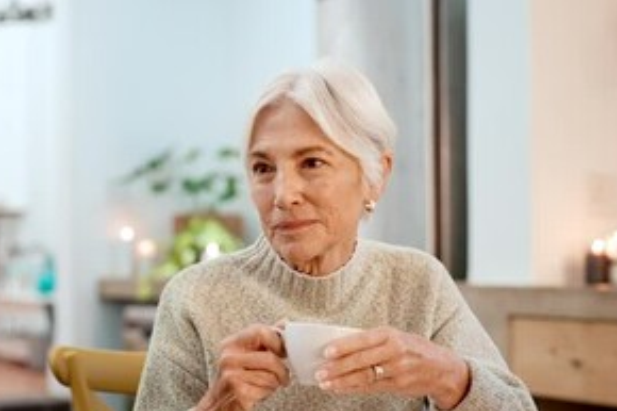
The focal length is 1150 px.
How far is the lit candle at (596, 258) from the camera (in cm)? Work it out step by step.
Endpoints: (598, 238), (597, 284)
Real size ≈ 12.7 cm
Size in the image = √((598 - 597)² + (284 - 238)²) = 46 px
Depth = focal length × real size / size in the image = 1150 × 12.7 / 46 = 317.5 cm
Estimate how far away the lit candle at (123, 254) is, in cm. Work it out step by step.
Endpoints: (125, 225), (122, 277)
Real size ≈ 24.5 cm
Size in the image = √((125 - 122)² + (277 - 225)²) = 52 px
Depth = focal length × real size / size in the image = 1150 × 24.5 / 52 = 541.8 cm
